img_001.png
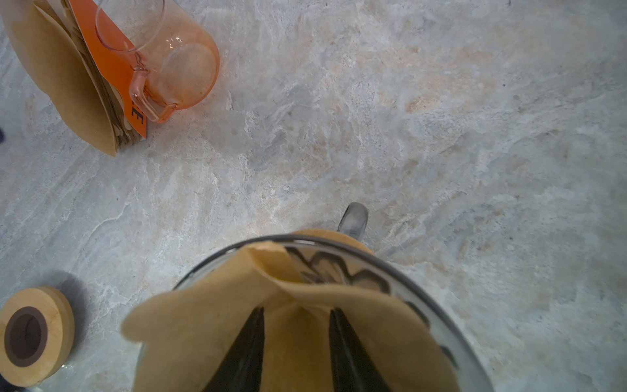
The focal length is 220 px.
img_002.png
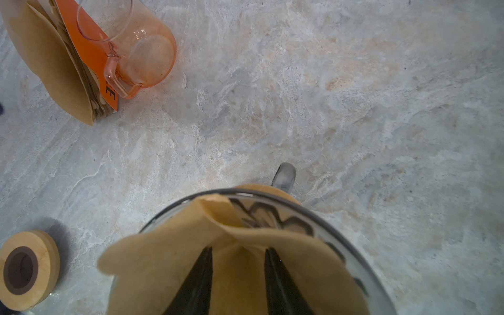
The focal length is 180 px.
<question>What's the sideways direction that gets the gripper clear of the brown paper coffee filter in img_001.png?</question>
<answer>Right</answer>
